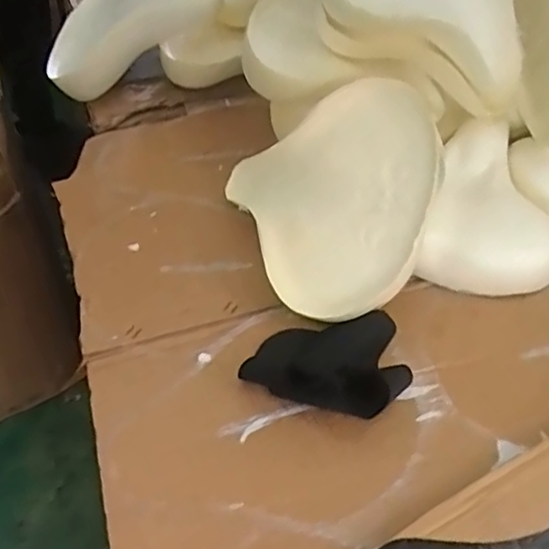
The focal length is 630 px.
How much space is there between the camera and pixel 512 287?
700mm

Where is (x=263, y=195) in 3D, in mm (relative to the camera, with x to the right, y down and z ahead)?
(-12, -89, 714)

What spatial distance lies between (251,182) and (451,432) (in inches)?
13.66

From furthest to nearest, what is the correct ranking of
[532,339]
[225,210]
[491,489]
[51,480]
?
1. [51,480]
2. [225,210]
3. [532,339]
4. [491,489]

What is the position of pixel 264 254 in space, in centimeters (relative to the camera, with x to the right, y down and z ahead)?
(-1.1, -2.2, 68.2)

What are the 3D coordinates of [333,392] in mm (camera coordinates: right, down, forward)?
(54, 109, 587)

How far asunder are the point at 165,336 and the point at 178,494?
17.2cm

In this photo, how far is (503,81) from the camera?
72.2 cm

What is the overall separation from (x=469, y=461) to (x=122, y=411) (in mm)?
329

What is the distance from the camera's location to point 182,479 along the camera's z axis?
56.7cm

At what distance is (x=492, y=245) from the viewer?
678 millimetres

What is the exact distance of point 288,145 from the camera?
713 millimetres

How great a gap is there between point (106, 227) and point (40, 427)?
71.5 cm

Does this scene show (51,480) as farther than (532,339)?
Yes

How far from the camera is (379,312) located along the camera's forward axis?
0.654m

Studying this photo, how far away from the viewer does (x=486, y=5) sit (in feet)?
2.389

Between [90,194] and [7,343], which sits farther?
[7,343]

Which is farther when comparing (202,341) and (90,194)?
(90,194)

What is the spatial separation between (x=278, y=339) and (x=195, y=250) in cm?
15.3

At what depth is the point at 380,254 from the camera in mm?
643

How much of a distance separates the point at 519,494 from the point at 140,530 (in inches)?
12.77

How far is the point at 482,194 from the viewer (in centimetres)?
72.5

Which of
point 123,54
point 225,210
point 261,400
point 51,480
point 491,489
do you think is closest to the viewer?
point 491,489
